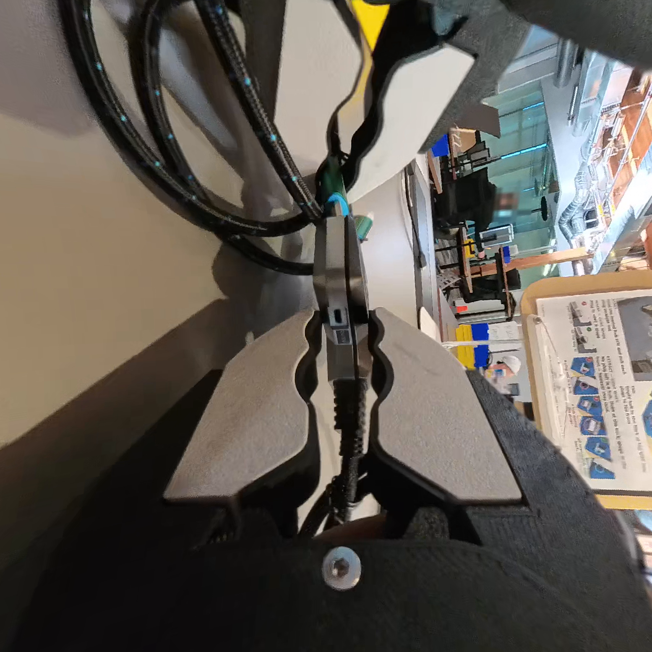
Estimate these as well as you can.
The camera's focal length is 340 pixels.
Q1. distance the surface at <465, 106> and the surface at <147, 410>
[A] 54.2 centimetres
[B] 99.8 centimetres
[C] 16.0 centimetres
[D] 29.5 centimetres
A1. [C] 16.0 centimetres

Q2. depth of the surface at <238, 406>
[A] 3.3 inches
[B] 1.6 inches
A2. [A] 3.3 inches

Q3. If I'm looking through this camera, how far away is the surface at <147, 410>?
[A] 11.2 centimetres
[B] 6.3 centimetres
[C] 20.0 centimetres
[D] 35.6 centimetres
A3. [A] 11.2 centimetres

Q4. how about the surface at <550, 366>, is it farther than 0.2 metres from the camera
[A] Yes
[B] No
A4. [A] Yes

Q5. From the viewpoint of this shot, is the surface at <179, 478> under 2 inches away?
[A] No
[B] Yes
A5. [A] No

